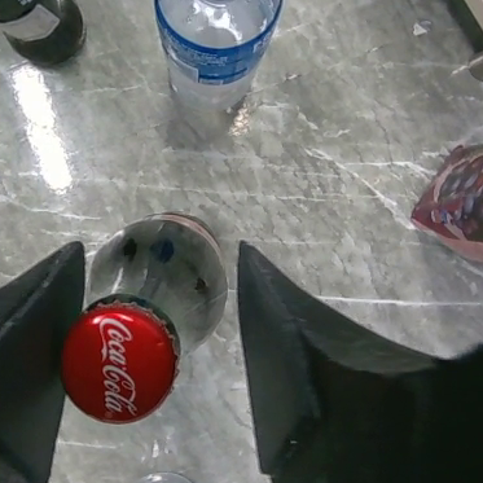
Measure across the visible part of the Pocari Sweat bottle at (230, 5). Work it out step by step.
Physical span ≈ 5.9 cm
Edges: (156, 5), (281, 5)
Span in the image = 281 - 156 = 125 px
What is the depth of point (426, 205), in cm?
37.1
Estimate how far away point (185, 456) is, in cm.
39.4
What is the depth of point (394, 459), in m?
0.045
